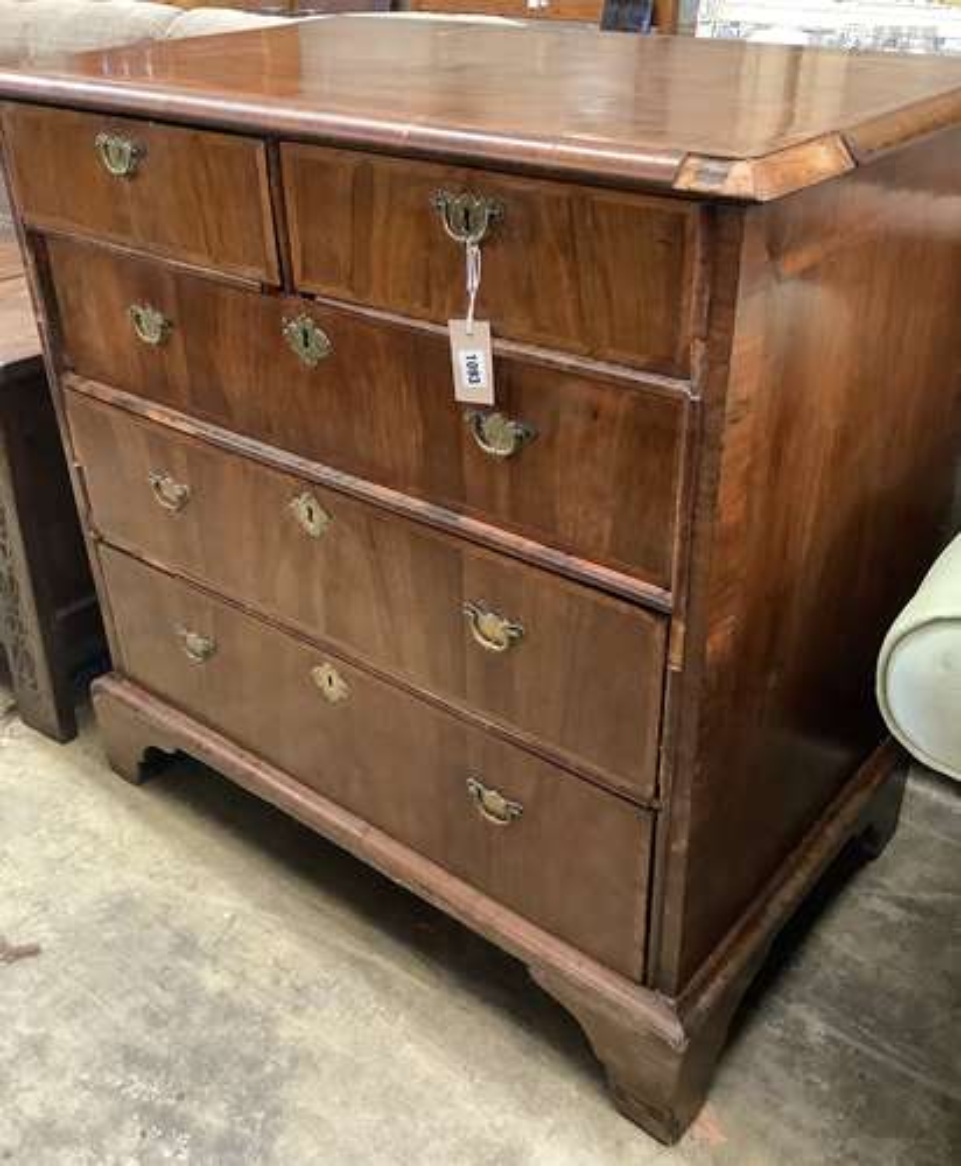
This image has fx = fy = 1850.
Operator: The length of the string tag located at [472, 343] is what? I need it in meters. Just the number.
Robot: 0.16
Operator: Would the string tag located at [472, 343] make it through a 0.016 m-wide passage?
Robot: No
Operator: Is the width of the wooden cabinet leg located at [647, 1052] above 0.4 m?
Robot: No
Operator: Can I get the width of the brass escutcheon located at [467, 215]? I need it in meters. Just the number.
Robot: 0.07
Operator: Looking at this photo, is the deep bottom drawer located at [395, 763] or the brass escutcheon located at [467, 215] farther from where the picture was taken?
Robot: deep bottom drawer
